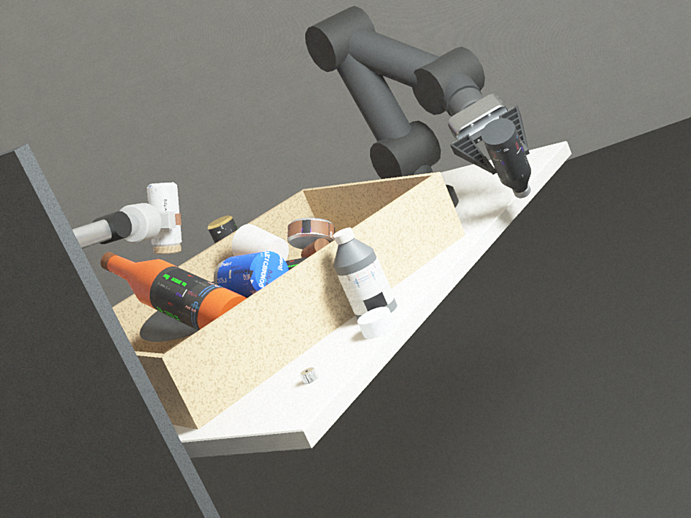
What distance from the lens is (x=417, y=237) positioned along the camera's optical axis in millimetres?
1870

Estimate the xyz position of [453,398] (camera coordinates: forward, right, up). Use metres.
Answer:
(3.250, 0.310, -0.403)

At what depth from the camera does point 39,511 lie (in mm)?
1454

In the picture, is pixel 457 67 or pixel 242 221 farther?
pixel 242 221

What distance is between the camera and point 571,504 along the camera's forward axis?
2.508 metres

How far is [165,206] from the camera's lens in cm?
228.9

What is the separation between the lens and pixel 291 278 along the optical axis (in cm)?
171.5

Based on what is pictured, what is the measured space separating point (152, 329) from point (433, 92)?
25.32 inches

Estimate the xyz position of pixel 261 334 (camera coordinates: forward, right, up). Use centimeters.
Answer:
(167.9, -12.5, -11.3)

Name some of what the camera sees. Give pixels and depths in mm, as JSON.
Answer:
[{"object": "can", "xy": [309, 232], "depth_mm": 1977}]

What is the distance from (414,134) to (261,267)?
1.595ft

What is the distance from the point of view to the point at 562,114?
4.941m

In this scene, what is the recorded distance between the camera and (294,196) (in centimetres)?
219.7

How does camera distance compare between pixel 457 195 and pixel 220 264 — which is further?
pixel 457 195

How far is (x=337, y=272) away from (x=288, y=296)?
0.272 ft

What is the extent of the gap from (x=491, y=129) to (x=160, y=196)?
0.774 meters

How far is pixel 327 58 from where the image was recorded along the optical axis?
2067 millimetres
